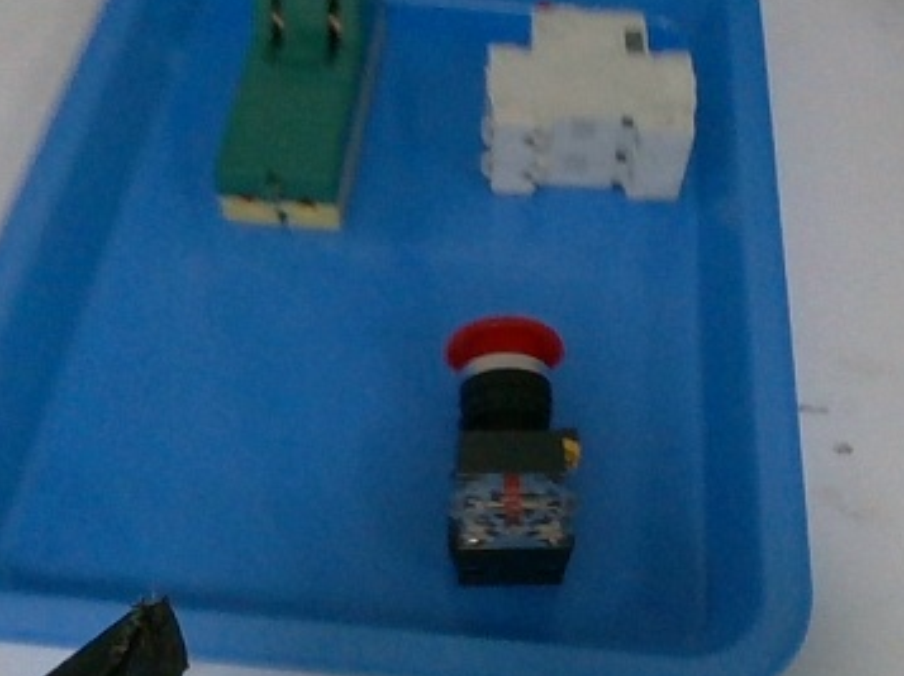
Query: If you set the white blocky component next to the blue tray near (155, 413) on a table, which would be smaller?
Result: The white blocky component
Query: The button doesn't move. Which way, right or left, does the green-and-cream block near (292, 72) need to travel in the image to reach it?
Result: Right
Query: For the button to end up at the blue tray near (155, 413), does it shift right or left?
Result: Left
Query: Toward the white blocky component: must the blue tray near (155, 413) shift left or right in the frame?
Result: Right
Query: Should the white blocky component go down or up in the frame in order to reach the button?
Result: Down
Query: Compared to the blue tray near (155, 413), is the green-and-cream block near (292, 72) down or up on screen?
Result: Up
